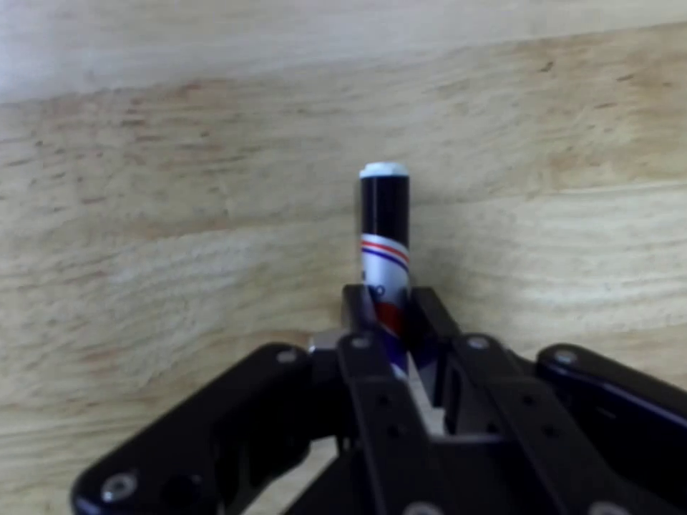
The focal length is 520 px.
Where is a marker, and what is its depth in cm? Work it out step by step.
Position in the image: (385, 176)
Endpoints: (362, 269), (408, 269)
Size in pixels = 408 - 362 = 46 px
Real size ≈ 1.4 cm
Depth = focal length × real size / size in pixels = 520 × 1.4 / 46 = 15.8 cm
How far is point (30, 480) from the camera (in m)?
0.18
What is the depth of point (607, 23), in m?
0.18
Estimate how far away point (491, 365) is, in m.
0.12
